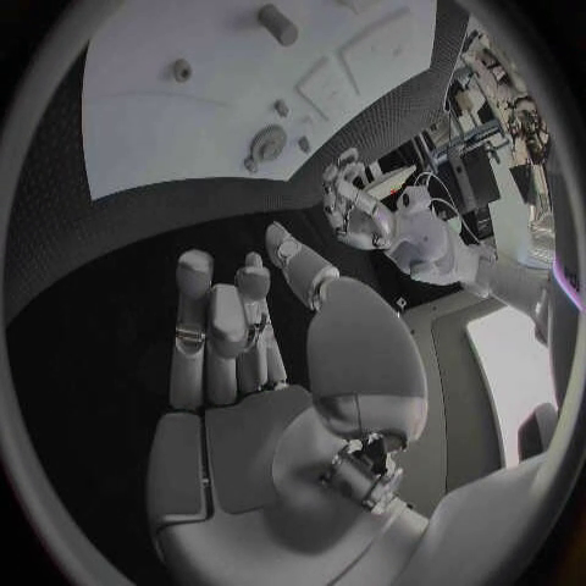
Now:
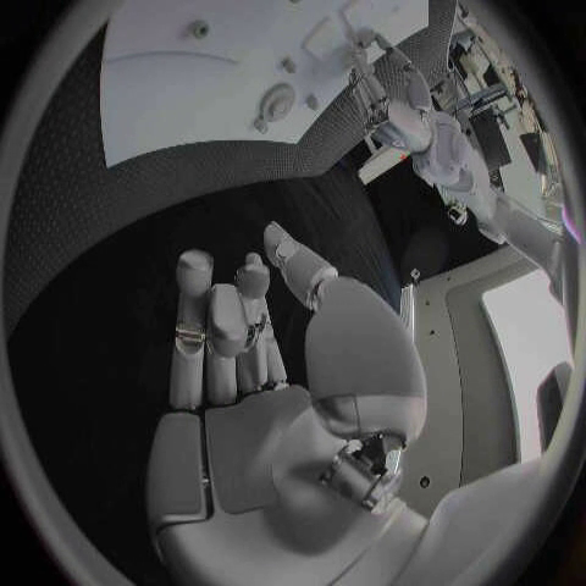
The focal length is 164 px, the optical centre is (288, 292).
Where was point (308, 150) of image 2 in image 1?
[299, 187]
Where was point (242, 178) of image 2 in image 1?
[231, 211]
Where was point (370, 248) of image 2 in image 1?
[357, 278]
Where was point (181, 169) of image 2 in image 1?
[170, 202]
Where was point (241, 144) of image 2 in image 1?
[231, 181]
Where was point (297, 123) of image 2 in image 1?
[288, 163]
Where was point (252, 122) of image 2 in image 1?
[242, 162]
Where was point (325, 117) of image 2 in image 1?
[317, 158]
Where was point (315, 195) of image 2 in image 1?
[305, 225]
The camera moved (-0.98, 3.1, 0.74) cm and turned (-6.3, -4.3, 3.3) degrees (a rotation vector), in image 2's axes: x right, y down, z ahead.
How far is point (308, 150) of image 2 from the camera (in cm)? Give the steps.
In image 1: (299, 187)
Lens distortion: too large to triangulate
Estimated depth: about 42.9 cm
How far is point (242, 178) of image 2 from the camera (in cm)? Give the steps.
In image 1: (231, 211)
Lens distortion: too large to triangulate
Estimated depth: about 35.8 cm
